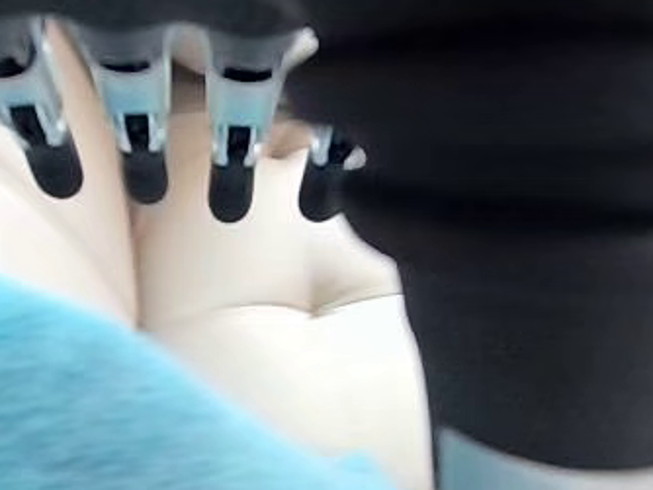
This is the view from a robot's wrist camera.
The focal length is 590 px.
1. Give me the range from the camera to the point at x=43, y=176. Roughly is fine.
17 cm
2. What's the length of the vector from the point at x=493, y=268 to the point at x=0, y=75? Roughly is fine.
10 cm
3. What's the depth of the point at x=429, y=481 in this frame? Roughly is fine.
47 cm
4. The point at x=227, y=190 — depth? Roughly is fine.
19 cm
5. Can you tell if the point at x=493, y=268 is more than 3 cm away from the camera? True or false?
True
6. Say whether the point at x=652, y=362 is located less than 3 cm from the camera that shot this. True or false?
False
